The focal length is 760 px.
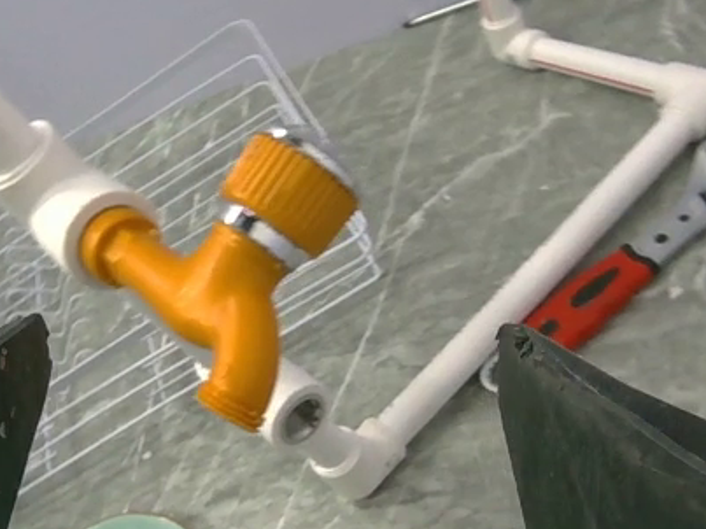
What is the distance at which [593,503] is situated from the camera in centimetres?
10.2

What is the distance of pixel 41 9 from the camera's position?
2.607 feet

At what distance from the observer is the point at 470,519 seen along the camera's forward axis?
1.514 ft

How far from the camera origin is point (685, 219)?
20.25 inches

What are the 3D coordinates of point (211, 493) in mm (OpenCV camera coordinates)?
(-103, 164, 545)

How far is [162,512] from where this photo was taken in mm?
550

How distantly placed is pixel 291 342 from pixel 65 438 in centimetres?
21.8

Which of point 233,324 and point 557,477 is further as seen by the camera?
point 233,324

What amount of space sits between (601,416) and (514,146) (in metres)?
0.55

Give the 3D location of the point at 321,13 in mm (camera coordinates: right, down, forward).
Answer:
(-34, -264, 789)

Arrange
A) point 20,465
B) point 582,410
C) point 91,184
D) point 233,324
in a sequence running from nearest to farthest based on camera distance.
point 582,410
point 20,465
point 233,324
point 91,184

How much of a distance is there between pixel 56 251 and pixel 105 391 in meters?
0.42

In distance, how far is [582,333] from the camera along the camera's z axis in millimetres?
492

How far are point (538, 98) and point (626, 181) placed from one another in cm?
14.8

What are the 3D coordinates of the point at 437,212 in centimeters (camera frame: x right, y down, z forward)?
(6.6, -4.2, 61.9)

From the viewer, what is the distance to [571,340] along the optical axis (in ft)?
1.61

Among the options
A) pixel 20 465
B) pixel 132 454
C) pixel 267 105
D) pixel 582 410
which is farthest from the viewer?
pixel 267 105

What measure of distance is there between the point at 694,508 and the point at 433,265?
0.51 m

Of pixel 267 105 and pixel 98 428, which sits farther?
pixel 267 105

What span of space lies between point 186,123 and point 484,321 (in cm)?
49.0

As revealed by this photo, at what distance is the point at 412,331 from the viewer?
1.836 ft

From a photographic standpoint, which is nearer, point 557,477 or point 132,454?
point 557,477

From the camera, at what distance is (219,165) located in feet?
2.56
